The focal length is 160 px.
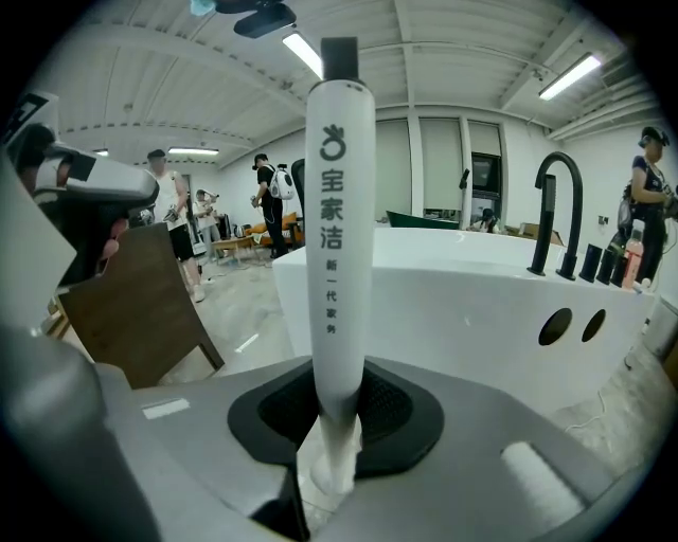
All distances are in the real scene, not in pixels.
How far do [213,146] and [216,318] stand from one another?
4.30m

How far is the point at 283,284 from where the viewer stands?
0.36 metres

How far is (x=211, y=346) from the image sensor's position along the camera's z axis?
635 mm

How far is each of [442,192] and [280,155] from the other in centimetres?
369.4

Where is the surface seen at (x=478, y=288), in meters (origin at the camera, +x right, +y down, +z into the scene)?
(0.231, 0.026, 0.217)

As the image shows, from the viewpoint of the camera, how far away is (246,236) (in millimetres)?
2471

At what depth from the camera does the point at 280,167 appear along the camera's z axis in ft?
6.07

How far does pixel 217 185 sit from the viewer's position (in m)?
3.83

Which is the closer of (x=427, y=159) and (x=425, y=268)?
(x=425, y=268)

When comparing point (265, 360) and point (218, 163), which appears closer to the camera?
point (265, 360)

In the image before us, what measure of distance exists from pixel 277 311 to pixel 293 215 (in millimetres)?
2996

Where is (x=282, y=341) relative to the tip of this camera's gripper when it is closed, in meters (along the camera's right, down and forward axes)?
(-0.330, 0.348, 0.758)

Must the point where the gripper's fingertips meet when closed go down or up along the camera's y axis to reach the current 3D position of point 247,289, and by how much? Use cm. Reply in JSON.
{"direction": "down", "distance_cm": 12.4}

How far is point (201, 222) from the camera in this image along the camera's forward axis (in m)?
2.64

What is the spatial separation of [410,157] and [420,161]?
8.95 inches

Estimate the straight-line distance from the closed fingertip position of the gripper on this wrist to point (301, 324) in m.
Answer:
0.32

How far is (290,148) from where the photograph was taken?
122.24 inches

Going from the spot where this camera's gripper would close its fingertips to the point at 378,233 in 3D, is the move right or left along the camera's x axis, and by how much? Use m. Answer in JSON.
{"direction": "right", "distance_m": 0.230}

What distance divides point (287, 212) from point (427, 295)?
4142 millimetres

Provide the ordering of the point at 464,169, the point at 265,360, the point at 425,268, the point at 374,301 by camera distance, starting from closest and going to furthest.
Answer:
the point at 425,268, the point at 374,301, the point at 265,360, the point at 464,169

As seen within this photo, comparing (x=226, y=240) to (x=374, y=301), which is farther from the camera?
(x=226, y=240)

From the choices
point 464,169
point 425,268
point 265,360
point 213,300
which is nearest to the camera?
point 425,268

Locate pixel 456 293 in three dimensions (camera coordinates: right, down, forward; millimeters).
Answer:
(196, 35, 234)

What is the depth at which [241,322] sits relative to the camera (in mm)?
1036

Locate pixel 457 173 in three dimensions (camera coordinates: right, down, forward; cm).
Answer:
(217.6, -186.0, 228.6)

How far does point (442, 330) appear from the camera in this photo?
10.43 inches

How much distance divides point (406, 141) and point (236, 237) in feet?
11.75
